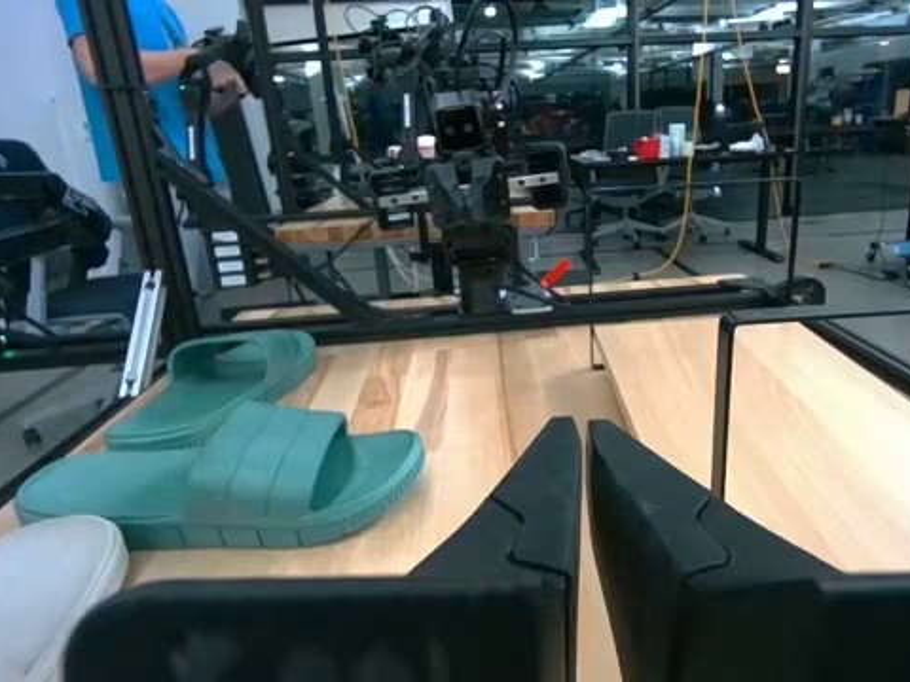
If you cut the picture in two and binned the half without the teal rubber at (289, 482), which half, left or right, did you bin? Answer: right
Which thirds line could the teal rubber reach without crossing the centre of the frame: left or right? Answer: left
